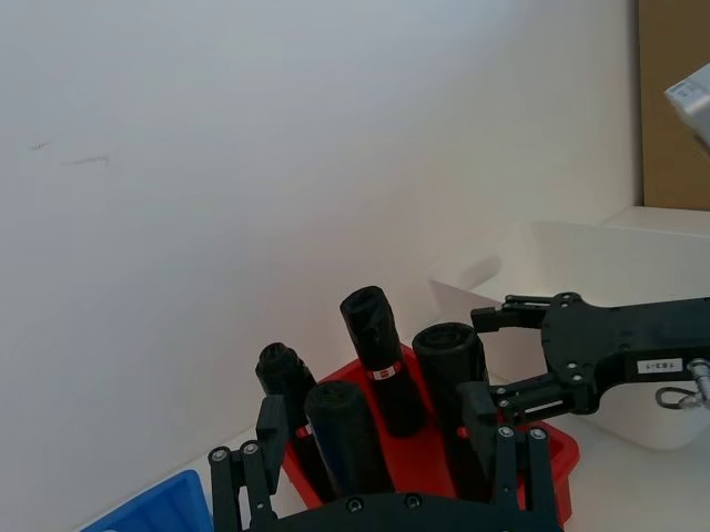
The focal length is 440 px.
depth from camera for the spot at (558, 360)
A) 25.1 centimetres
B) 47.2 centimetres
A
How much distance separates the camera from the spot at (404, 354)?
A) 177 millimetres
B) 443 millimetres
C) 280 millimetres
B
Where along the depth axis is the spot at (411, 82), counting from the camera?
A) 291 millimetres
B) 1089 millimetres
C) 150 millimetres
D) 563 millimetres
D
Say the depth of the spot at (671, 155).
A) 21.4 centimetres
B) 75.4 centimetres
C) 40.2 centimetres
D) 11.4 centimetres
B
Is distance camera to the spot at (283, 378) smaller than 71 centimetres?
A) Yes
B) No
A
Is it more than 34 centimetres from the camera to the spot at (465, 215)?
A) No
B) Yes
B
